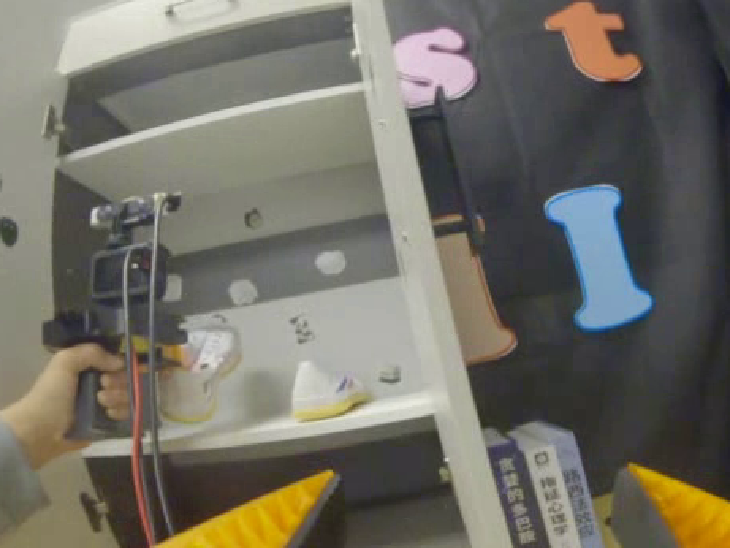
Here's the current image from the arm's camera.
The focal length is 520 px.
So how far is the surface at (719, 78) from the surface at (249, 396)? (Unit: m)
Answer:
1.225 m.
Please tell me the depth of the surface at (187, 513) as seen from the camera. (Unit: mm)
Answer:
761 mm.
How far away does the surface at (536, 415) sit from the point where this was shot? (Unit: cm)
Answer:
85.7 cm.
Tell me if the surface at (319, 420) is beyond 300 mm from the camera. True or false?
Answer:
True.
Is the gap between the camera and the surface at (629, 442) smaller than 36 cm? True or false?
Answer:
False.
